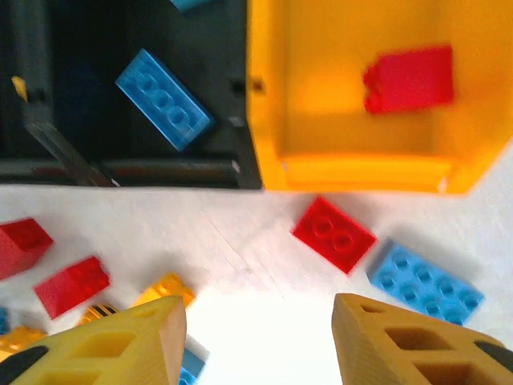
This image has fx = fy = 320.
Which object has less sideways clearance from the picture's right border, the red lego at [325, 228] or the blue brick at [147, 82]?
the red lego
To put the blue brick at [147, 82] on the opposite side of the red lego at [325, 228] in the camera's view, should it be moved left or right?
right
